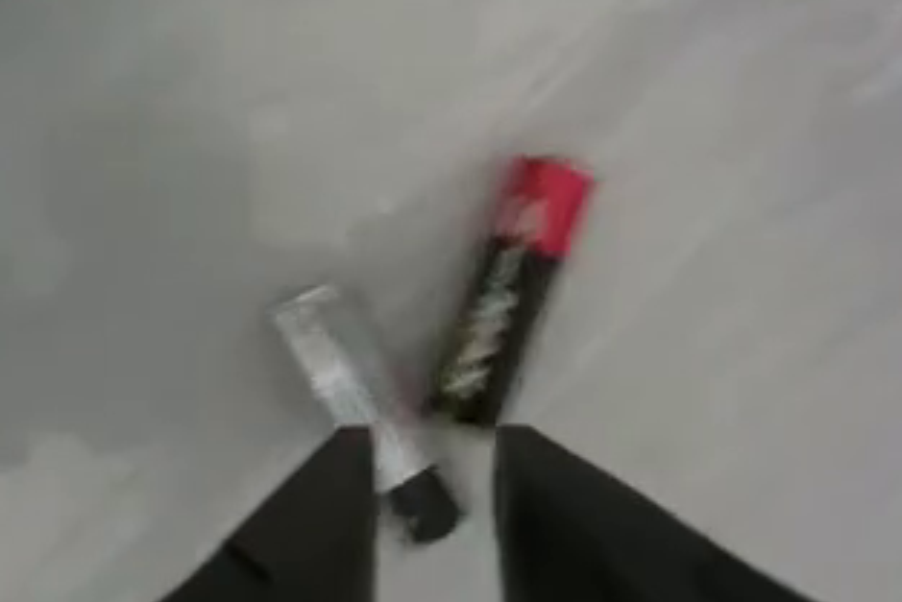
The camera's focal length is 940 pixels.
Sanity check: how long is the red-and-black AA battery at column 548, row 182 really in centimeters?
=> Somewhere around 5 cm.
distance camera the red-and-black AA battery at column 548, row 182
Measure in centimeters.
=> It's 16 cm away.
Does the red-and-black AA battery at column 548, row 182 measure less than 3 cm from side to side? Return a boolean.
=> True
